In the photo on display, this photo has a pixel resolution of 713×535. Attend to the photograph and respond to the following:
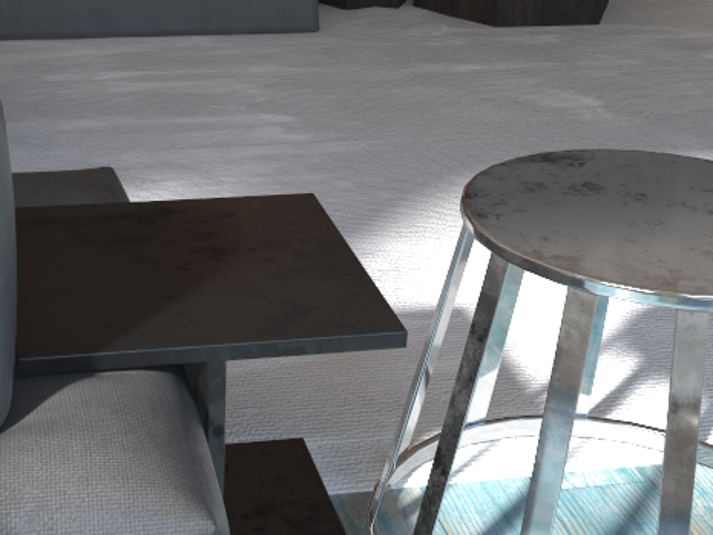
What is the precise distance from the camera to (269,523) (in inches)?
70.2

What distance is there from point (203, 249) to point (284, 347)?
0.25 meters

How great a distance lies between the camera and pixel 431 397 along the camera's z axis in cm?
214

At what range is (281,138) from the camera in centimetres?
324

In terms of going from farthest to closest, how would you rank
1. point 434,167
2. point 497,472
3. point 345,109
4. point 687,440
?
point 345,109
point 434,167
point 497,472
point 687,440

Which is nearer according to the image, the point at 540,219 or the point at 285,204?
the point at 540,219

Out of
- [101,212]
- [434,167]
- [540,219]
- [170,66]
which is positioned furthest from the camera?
[170,66]

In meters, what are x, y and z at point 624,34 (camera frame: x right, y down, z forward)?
(0.85, -0.74, 4.34)

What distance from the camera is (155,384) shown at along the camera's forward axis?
138cm

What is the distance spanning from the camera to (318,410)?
208 centimetres

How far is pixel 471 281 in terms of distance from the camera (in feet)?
8.33

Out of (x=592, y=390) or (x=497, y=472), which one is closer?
(x=497, y=472)

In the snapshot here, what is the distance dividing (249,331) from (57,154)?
5.71ft

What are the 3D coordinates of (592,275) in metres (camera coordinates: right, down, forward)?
(0.24, 0.01, 1.41)

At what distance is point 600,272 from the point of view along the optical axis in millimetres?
1416

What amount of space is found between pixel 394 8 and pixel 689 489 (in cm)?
330

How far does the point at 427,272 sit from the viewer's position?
8.41 feet

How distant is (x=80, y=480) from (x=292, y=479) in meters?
0.72

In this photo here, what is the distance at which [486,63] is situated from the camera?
3.95 metres

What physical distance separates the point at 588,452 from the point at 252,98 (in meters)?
1.77

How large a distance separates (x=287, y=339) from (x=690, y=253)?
0.44 m

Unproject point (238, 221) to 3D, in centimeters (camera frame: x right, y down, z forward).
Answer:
(-15, -6, 172)

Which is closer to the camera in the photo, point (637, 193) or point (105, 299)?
point (105, 299)
